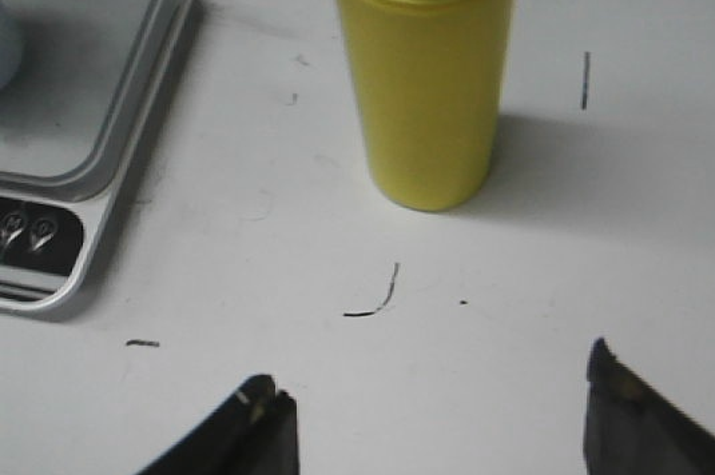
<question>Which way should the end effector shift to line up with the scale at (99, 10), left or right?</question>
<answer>I'm going with left.</answer>
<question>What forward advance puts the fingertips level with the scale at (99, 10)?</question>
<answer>Approximately 248 mm.</answer>
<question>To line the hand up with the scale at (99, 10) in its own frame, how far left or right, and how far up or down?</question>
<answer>The gripper should go 165 mm to the left and 61 mm up.</answer>
